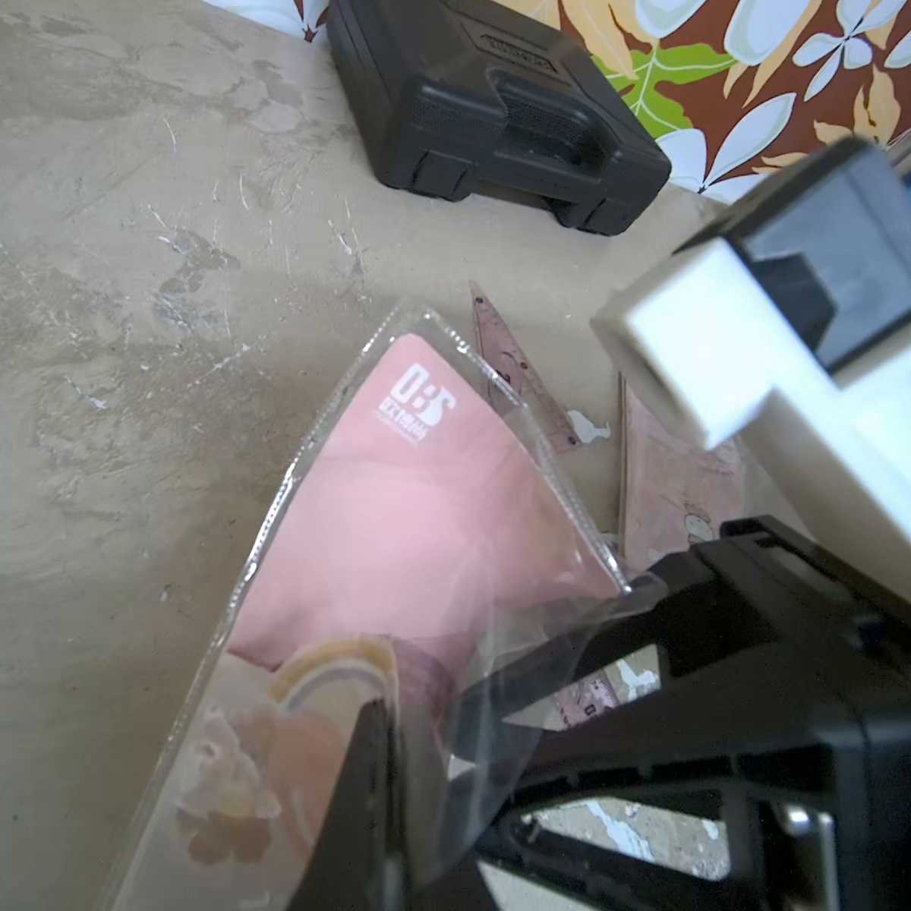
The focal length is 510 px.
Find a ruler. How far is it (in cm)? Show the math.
Pixel: (499, 349)
Edges: (472, 309), (568, 450)
Apparent size = √((568 − 472)² + (450 − 309)²) = 171 px
Real size ≈ 9.6 cm
Depth = focal length × real size ÷ apparent size = 510 × 9.6 ÷ 171 = 28.6 cm
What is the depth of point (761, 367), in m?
0.09
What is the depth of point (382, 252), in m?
0.30
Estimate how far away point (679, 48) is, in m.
0.50
